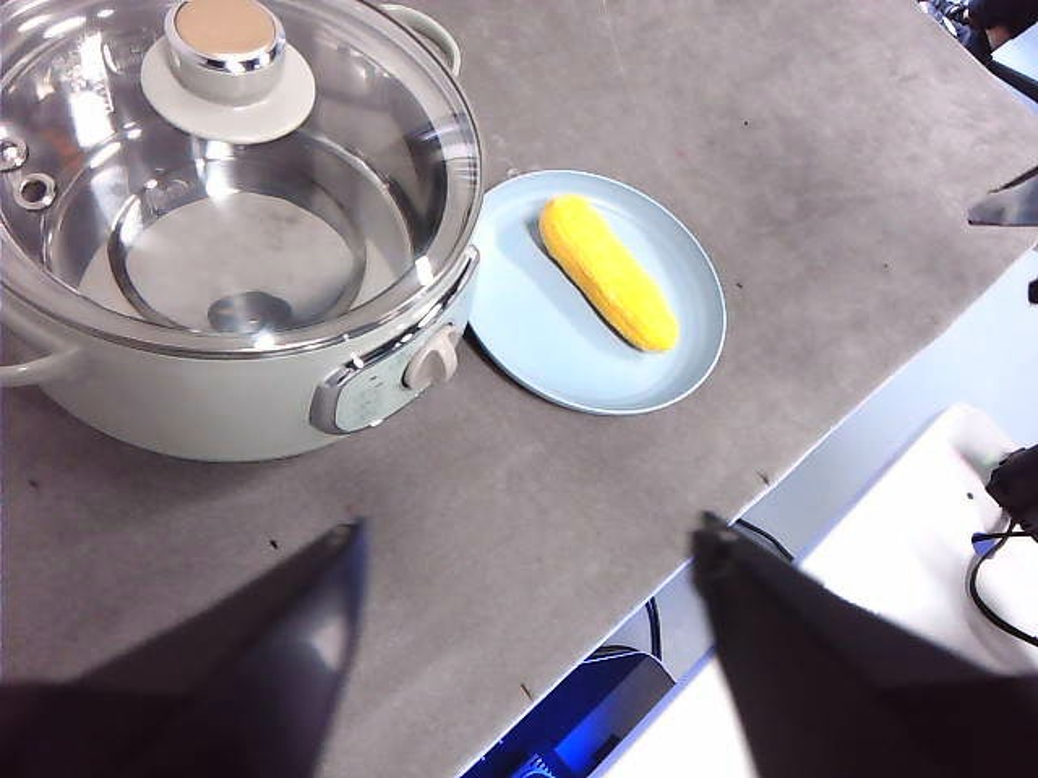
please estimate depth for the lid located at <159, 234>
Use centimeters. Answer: 42.8 cm
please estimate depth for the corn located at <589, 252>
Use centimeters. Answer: 50.8 cm
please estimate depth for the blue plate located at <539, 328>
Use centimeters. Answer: 50.4 cm
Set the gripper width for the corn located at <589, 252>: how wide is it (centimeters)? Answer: 4.4 cm
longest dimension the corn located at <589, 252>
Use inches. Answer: 5.3 in
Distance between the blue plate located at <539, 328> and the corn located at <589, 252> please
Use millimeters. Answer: 64 mm
